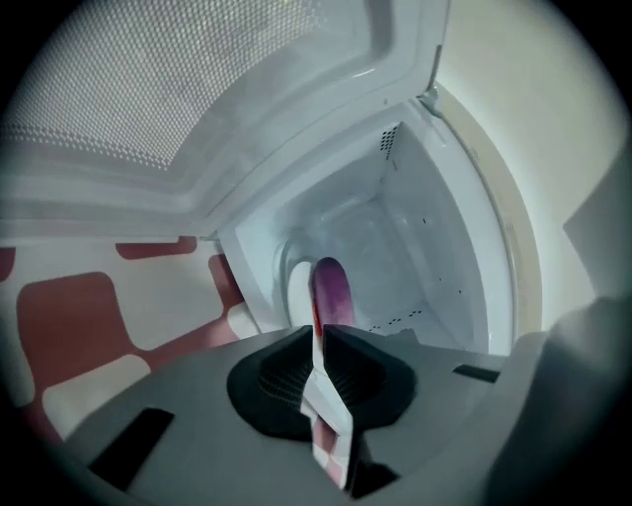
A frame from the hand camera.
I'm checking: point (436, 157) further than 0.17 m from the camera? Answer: no
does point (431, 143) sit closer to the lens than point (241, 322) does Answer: yes
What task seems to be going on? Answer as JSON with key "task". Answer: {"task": "moving a purple object into or out of an open microwave-like appliance"}
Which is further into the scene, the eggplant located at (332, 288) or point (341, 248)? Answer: point (341, 248)
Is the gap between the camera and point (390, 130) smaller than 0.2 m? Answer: yes
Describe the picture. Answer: A wide-angle view from a gripper shows a rounded purple object at its fingers, in front of an open white microwave-like appliance beside a red and white patterned surface.
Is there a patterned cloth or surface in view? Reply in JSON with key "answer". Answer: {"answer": "yes"}
